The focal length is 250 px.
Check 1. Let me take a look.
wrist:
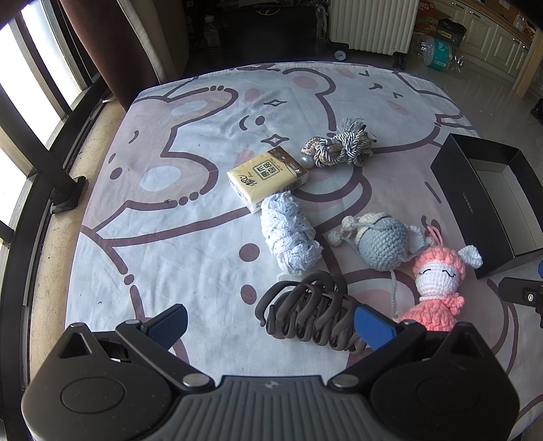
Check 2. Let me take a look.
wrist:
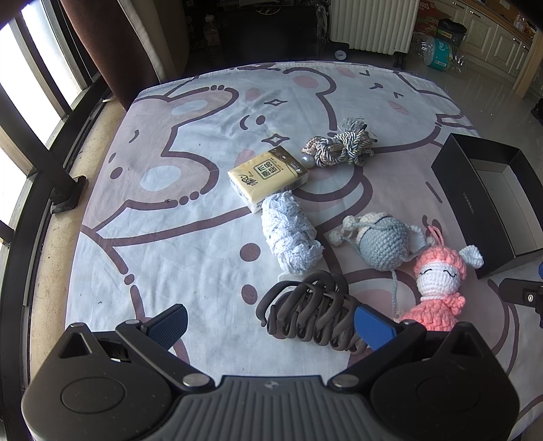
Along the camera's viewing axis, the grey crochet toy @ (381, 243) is 211 mm out.
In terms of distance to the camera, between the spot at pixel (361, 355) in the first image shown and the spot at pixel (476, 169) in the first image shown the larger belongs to the spot at pixel (476, 169) in the first image shown.
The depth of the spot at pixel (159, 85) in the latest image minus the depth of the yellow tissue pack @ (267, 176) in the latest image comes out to 178 mm.
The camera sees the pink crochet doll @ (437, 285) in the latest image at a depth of 191 mm.
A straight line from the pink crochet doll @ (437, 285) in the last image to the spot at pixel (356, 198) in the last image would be 137 mm long.
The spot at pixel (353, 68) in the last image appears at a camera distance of 412 mm.
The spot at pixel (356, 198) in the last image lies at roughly 280 mm from the camera.
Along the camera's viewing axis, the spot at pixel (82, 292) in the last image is 257 mm out.
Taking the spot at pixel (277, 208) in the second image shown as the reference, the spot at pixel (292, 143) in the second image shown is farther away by 91 mm.
